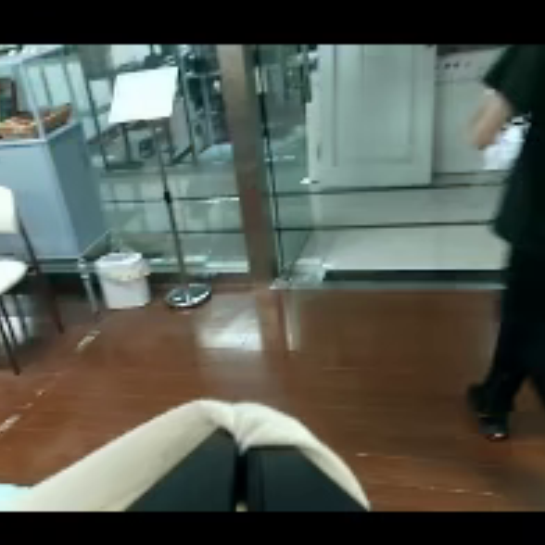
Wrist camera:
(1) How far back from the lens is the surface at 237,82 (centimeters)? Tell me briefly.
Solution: The surface at 237,82 sits 352.5 cm from the camera.
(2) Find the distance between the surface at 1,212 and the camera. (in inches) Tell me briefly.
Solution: From the lens, the surface at 1,212 is about 133.2 in away.
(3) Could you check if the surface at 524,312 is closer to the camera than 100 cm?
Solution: no
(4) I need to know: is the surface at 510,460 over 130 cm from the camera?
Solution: yes
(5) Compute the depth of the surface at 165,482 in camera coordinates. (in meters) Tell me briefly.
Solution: Seen from the camera, the surface at 165,482 lies at a depth of 0.141 m.
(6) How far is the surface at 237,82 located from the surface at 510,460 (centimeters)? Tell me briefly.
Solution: distance from the surface at 237,82 to the surface at 510,460 is roughly 236.0 cm
